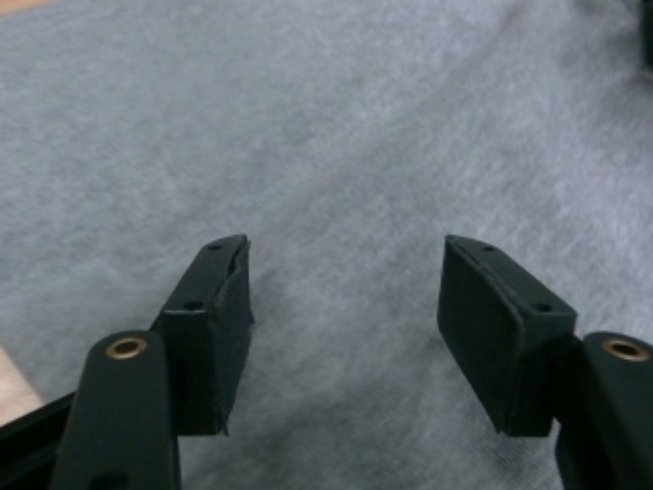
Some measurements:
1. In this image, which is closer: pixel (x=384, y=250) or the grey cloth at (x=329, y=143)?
pixel (x=384, y=250)
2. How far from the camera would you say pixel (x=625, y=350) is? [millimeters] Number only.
68
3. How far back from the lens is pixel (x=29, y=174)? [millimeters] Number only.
118
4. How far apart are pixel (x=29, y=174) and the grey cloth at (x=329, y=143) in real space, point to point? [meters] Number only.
0.088
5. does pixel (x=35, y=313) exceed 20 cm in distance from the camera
no
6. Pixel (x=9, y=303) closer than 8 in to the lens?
yes
